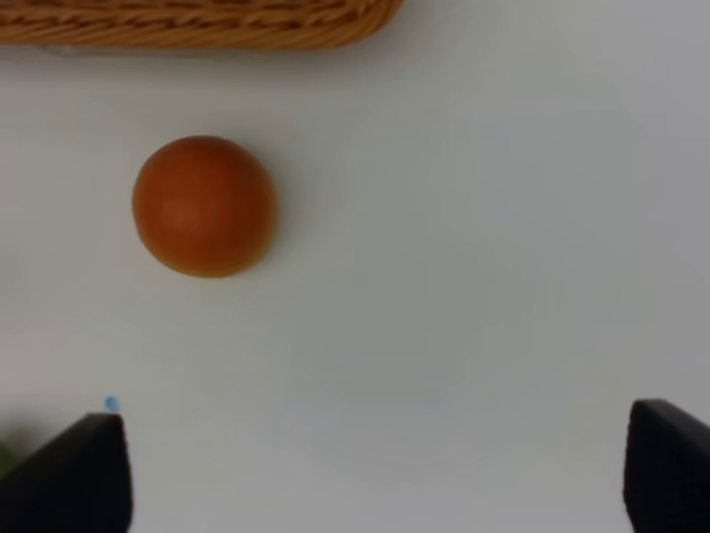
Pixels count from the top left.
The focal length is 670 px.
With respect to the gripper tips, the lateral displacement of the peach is 6.9 cm left.
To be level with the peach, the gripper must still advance 18.3 cm.
